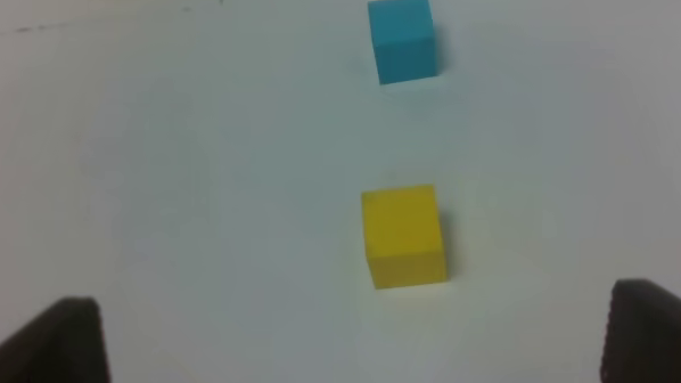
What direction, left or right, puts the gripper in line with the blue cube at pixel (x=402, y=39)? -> right
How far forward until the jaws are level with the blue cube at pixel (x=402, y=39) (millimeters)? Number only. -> 316
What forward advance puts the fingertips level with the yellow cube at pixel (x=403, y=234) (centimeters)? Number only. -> 20.4
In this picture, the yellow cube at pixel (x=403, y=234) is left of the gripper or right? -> right
